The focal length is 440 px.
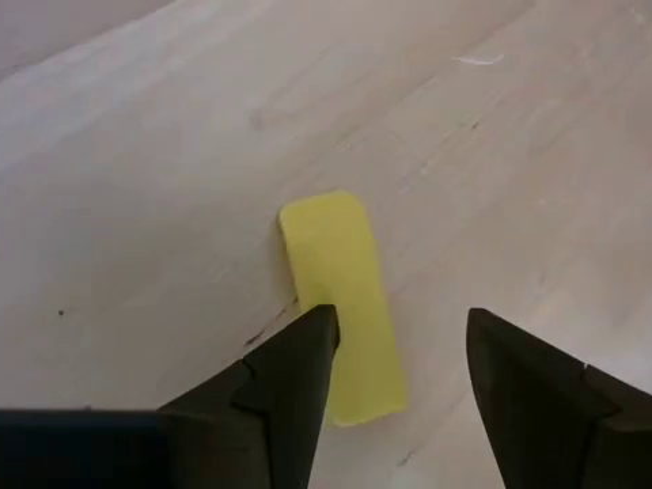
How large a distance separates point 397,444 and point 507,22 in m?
0.126

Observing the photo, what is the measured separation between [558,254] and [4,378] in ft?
0.495

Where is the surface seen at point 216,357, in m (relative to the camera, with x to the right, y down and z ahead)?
(-0.024, 0.025, 0.098)

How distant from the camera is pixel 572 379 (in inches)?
2.59

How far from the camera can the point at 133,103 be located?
88 millimetres

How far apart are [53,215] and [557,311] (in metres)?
0.146

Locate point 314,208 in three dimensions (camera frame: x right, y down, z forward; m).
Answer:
(-0.003, -0.008, 0.104)

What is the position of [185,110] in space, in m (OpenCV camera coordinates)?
(-0.029, -0.027, 0.092)

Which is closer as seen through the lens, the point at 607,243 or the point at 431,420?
the point at 431,420

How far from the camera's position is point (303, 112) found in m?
0.102

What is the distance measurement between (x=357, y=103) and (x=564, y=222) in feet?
0.279

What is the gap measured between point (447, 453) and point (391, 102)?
102mm

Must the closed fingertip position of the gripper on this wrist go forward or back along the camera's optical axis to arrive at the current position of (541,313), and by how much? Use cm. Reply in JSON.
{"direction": "forward", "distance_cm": 3.3}

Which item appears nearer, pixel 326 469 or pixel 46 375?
pixel 46 375

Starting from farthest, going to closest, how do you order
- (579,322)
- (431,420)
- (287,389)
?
(579,322), (431,420), (287,389)

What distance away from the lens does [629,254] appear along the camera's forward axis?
0.524 ft

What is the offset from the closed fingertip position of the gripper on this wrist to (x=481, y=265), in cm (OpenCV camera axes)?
(2.9, -1.4, 2.0)

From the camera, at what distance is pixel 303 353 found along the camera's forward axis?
0.257 ft

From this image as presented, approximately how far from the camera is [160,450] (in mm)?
37

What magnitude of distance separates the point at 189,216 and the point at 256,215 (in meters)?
0.014

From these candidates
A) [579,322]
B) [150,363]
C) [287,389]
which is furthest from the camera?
[579,322]

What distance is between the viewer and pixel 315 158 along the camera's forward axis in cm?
10.5

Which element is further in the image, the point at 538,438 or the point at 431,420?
the point at 431,420

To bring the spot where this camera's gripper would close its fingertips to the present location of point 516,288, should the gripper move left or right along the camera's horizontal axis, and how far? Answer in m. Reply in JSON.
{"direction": "right", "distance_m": 0.043}

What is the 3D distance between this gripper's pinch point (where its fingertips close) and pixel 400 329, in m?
0.010

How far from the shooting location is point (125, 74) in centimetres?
8.7

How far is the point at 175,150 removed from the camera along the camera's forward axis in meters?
0.092
